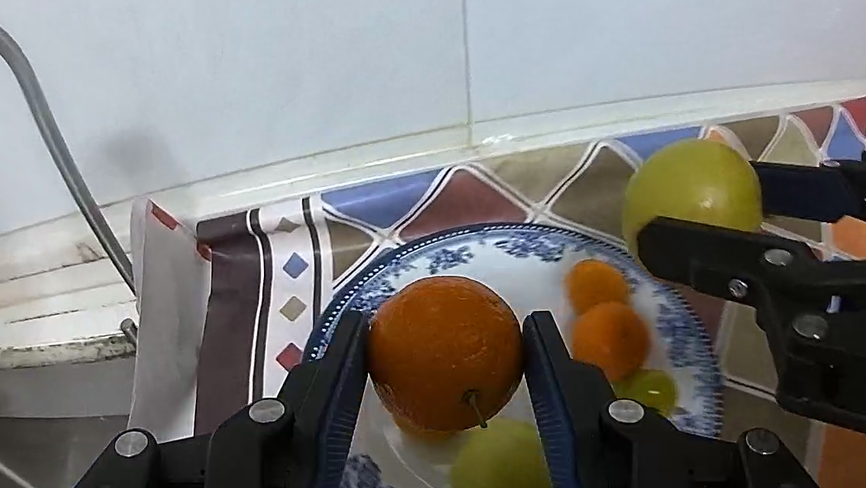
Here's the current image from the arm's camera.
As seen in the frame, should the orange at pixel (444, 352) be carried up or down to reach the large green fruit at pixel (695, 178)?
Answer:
up
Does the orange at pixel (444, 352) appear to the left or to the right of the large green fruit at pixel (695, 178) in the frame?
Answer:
left
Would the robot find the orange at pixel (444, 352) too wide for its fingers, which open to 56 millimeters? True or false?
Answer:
false
